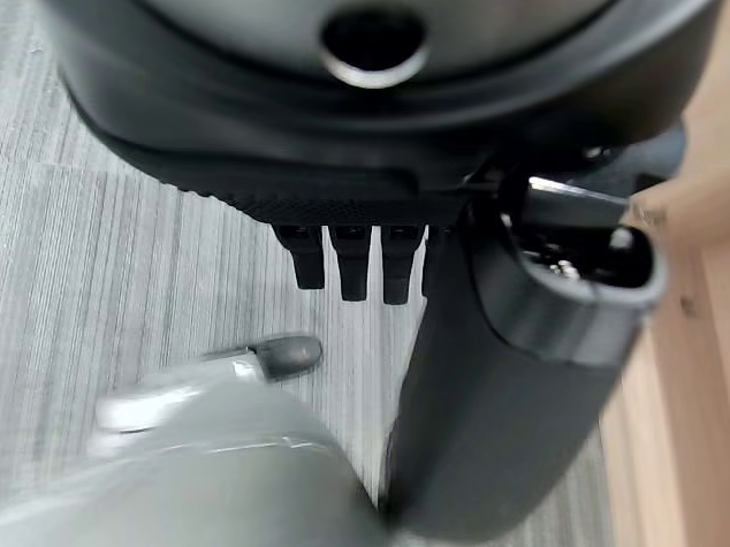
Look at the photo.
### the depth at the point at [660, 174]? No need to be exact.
Depth: 5 centimeters.

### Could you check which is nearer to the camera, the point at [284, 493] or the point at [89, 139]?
The point at [284, 493] is nearer the lens.

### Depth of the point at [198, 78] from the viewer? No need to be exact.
Roughly 5 centimeters.

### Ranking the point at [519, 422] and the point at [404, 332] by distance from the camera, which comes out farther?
I think the point at [404, 332].

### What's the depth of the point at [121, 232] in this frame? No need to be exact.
I'd say 58 centimeters.

